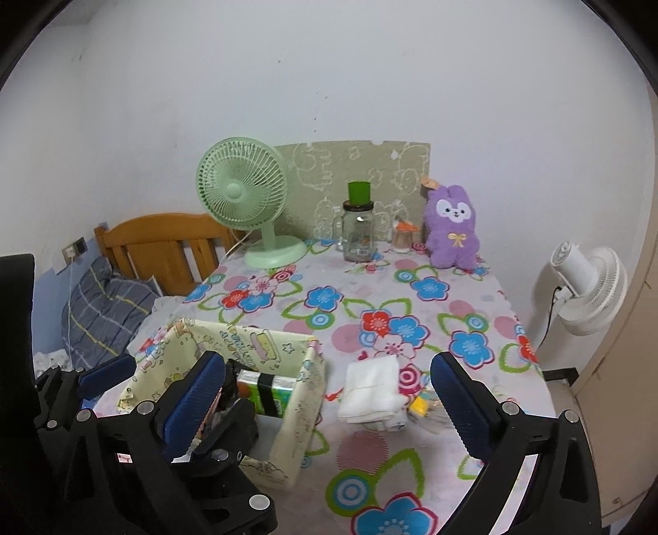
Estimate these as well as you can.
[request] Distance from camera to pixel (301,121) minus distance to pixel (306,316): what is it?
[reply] 12.4 cm.
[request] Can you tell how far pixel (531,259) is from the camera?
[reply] 62.2 cm.
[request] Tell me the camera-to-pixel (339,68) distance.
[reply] 47.7 cm.
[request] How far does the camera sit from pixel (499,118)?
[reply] 44.7 cm.
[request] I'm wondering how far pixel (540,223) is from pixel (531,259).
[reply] 12.7 cm.
